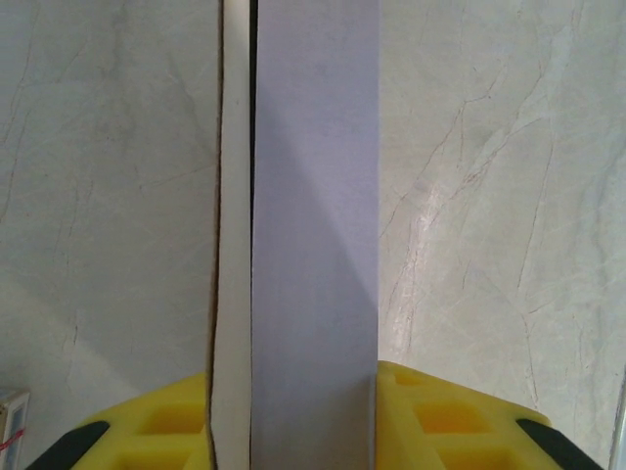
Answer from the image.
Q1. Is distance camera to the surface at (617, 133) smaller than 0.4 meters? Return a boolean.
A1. true

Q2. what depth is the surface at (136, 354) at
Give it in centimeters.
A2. 19.5

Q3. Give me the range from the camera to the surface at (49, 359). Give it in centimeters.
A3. 18.6

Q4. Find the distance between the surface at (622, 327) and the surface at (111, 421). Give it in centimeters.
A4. 31.2

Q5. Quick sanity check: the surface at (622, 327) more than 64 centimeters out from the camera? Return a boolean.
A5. false

